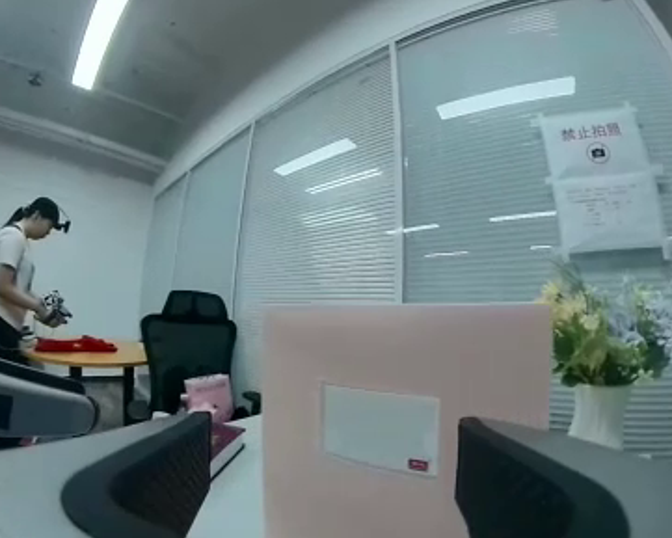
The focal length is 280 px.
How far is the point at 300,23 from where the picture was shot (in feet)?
5.558

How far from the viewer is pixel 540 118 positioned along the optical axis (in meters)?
0.737

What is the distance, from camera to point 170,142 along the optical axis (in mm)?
3025

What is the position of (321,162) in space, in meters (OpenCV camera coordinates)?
(-0.073, -0.520, 1.333)

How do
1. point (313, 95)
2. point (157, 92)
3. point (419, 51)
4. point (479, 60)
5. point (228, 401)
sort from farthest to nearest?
1. point (157, 92)
2. point (313, 95)
3. point (228, 401)
4. point (419, 51)
5. point (479, 60)

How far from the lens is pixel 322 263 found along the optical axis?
4.033 feet

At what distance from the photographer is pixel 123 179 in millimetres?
2916

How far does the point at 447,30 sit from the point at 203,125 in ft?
7.450

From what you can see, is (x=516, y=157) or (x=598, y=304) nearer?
(x=598, y=304)

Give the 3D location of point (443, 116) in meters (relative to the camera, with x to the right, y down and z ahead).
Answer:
(0.407, -0.582, 0.962)

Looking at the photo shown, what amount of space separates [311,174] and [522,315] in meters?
1.334

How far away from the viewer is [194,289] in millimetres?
2004

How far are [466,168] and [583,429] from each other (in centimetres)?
85.6

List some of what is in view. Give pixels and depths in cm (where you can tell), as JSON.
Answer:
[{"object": "paper notice", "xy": [596, 187]}, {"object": "white label", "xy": [378, 427], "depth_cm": 18.0}]

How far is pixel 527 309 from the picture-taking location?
0.482 ft

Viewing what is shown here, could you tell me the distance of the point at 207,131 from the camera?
230.8 cm

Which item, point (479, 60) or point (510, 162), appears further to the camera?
point (479, 60)

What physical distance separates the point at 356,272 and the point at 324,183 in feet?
1.561
